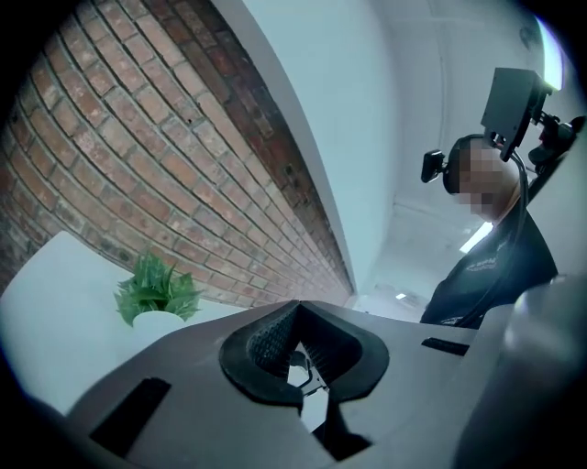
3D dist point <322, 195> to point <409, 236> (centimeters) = 325.6
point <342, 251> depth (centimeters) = 121.5
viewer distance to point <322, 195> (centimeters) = 69.5
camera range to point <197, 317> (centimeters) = 37.5
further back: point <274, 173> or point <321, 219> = point <321, 219>
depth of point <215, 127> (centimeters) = 31.8
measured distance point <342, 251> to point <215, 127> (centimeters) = 120.4
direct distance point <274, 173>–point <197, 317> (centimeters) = 60.7
